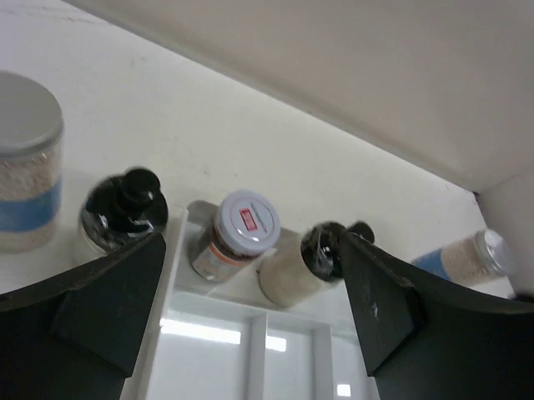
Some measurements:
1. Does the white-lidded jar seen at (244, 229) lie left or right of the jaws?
My answer: left.
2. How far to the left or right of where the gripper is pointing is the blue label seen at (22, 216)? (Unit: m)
Approximately 0.168 m to the left.
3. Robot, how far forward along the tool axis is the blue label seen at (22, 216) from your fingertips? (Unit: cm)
Roughly 6.0 cm ahead of the tips.
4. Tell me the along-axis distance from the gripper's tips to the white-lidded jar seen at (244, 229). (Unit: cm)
8.3 cm in the pointing direction.
